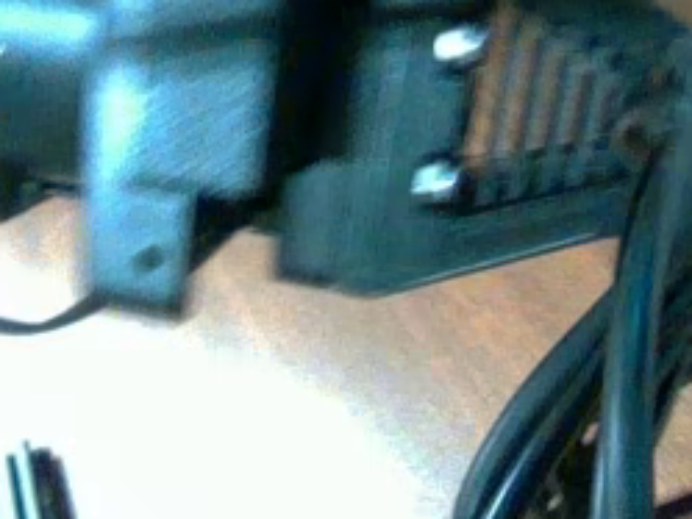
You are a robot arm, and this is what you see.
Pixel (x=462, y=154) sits 0.140 m from the camera.
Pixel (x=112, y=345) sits 0.597 m from the camera.
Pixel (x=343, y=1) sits 0.128 m from the camera.
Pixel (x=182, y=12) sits 0.110 m from the camera.
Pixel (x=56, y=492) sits 0.542 m from the camera.
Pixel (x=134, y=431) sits 0.537 m from the camera.
